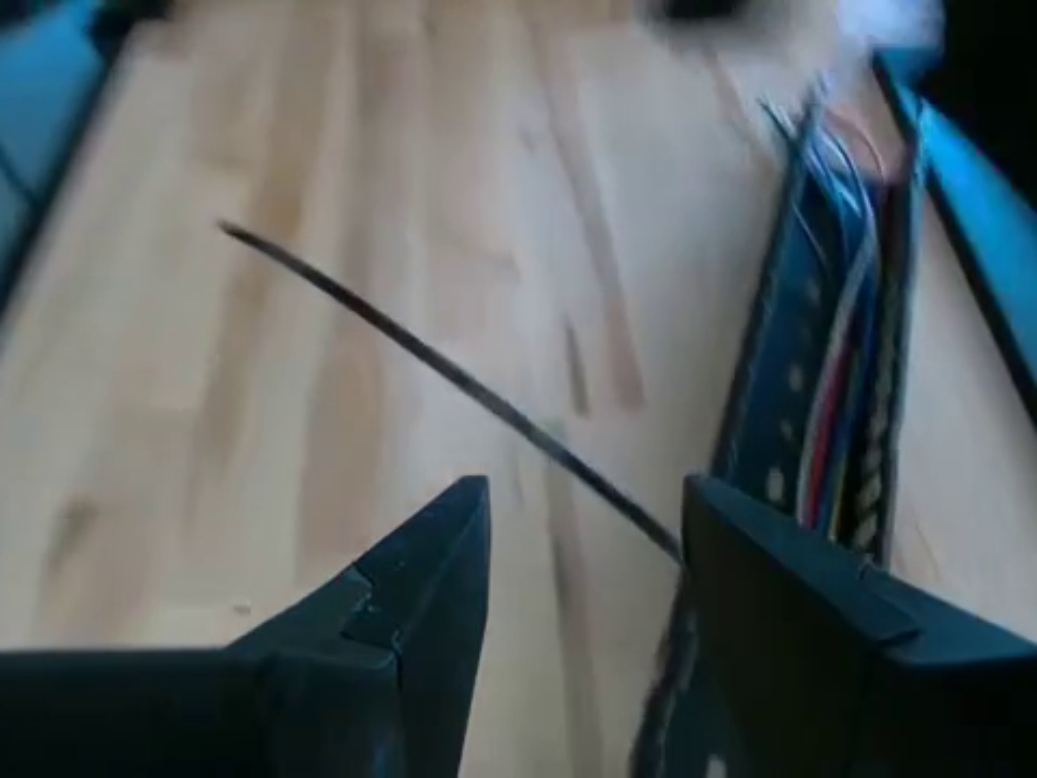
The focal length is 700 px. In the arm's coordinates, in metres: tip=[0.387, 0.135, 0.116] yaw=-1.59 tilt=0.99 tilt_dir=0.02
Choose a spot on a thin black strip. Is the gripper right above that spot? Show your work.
Thin black strip: at (260, 245)
Spot straight below the gripper: (584, 700)
Offset right in the picture ~ -0.147 m
Offset up in the picture ~ 0.206 m
Picture right, in the arm's axes = (cos(yaw), sin(yaw)) = (cos(-1.59), sin(-1.59)) = (-0.019, -1.000)
Picture up, in the arm's axes = (-sin(yaw), cos(yaw)) = (1.000, -0.019)
Move = offset right * picture right + offset up * picture up = -0.147 * (-0.019, -1.000) + 0.206 * (1.000, -0.019) = (0.209, 0.143) m
Target = tip + move = (0.387, 0.135) + (0.209, 0.143) = (0.596, 0.278) m
Distance to move = sqrt(0.209**2 + 0.143**2) = 0.253 m
Lined up (within 0.02 m)? 0.253 >= 0.02, so no
